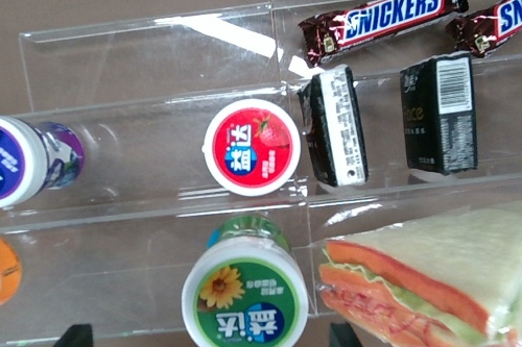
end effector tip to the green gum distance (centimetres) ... 2.3
